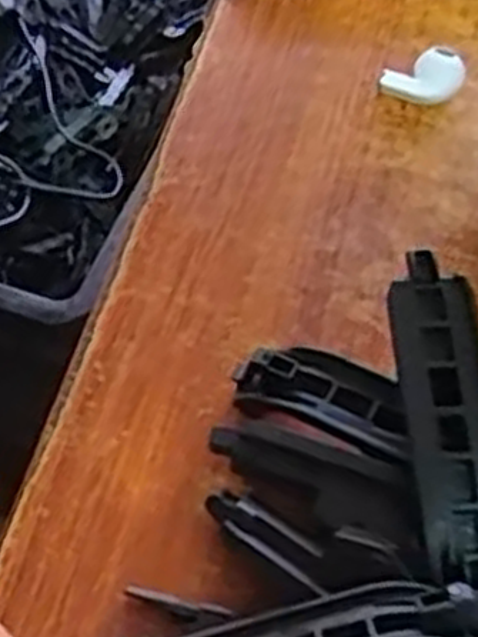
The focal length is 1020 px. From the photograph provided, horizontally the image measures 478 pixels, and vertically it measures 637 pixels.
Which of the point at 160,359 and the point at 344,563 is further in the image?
the point at 160,359

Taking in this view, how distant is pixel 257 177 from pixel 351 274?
4.2 cm

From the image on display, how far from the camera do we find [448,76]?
31.1 cm

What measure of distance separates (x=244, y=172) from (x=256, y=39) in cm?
6.1

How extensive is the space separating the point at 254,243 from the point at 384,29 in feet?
0.347

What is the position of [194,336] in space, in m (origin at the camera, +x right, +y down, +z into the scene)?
(-0.012, 0.004, 0.265)

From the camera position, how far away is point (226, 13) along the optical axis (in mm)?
341

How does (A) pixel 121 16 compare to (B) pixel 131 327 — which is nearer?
(B) pixel 131 327

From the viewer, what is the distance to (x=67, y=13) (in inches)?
34.02

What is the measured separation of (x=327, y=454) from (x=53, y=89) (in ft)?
2.058

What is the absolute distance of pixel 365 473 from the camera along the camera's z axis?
0.229 m

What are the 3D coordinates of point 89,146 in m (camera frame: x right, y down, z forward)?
(-0.110, -0.126, 0.739)

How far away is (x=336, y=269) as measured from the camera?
28.0cm

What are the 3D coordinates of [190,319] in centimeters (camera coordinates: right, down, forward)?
(-1.3, 0.0, 26.8)

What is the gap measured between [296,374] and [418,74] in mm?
120

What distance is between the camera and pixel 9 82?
0.820 metres

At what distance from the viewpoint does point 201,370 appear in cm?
25.9

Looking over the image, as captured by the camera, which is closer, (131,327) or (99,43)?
(131,327)

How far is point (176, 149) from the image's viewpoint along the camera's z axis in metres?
0.302

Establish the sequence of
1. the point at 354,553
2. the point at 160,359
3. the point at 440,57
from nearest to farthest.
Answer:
the point at 354,553 < the point at 160,359 < the point at 440,57

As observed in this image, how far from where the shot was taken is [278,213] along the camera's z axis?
11.40 inches

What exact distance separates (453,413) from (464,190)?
0.098 meters

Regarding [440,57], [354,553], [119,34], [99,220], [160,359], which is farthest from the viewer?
[119,34]
